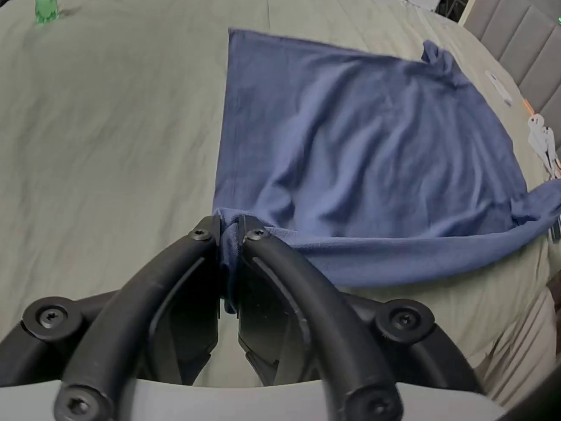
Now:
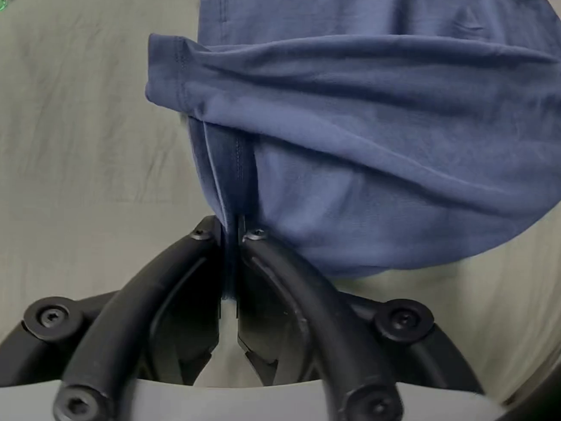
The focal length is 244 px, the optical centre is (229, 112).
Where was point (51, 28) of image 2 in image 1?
[115, 55]
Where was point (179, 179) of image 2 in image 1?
[210, 159]
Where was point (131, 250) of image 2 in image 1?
[176, 191]
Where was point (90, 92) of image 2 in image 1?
[154, 106]
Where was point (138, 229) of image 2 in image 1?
[183, 180]
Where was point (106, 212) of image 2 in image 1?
[163, 170]
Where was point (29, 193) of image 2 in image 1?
[97, 156]
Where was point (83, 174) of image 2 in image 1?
[148, 149]
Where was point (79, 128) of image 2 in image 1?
[145, 124]
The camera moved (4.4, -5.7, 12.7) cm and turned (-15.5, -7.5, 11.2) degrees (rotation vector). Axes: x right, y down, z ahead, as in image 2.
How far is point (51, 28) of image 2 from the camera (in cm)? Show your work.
Same point in image 1: (115, 55)
Lens distortion: too large to triangulate
Depth ≈ 22.3 cm
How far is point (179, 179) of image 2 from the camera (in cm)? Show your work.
Same point in image 1: (210, 159)
Lens distortion: small
Corrected for the turn = (210, 159) rotated by (15.5, 7.5, -11.2) degrees = (245, 92)
Shift in y = 92 - 179 = -87 px
Pixels from centre = 92 - 112 = -20 px
Depth = (focal length * move down - pixels from centre * move ahead) / shift = (244 * (-5.7) - (-20) * 12.7) / (-87) = (-1390.8 - (-254)) / (-87) = -1136.8 / (-87) = 13.1 cm
